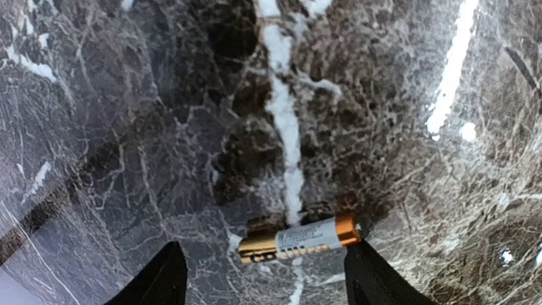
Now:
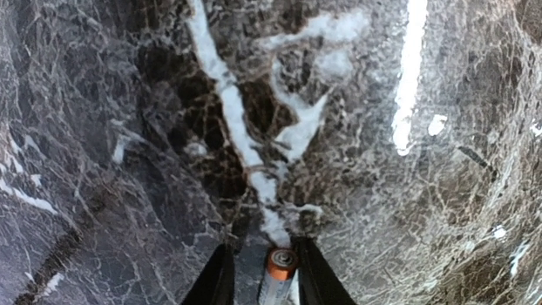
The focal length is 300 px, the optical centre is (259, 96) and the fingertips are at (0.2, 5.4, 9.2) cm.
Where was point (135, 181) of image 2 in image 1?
[139, 33]
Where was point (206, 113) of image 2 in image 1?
out of view
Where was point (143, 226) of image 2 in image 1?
[137, 93]
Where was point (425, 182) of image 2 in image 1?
[466, 84]
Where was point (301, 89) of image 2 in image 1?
out of view
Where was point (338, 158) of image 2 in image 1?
[367, 21]
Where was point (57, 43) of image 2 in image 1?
out of view
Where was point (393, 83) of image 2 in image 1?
out of view
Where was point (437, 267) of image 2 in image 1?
[463, 221]
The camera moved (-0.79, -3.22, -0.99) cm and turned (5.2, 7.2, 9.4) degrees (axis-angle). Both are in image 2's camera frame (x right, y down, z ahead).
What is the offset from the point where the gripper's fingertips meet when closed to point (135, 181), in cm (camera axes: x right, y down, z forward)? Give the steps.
Same point in image 1: (139, 33)
Lens distortion: too large to triangulate
Estimated depth: about 8.9 cm
Right of the camera: about -4.0 cm
Down from the camera: about 2.7 cm
From the fingertips = (right, down, depth) - fingertips = (-4.0, 2.7, 8.9) - (0.2, 5.4, 9.2) = (-4.2, -2.7, -0.3) cm
If I closed now, would that point be between the fingertips? no
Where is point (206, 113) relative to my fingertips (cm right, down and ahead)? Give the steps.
Same point in image 1: out of view, so can't triangulate
Estimated depth: about 7.9 cm
Right of the camera = (x - centre x) * depth / focal length = (206 - 259) * 7.9 / 300 = -1.4 cm
Down from the camera = (y - centre y) * depth / focal length = (113 - 96) * 7.9 / 300 = 0.4 cm
From the fingertips = (right, down, depth) - fingertips = (-1.4, 0.4, 7.9) - (0.2, 5.4, 9.2) = (-1.6, -5.0, -1.3) cm
If I closed now, would that point be between the fingertips? no
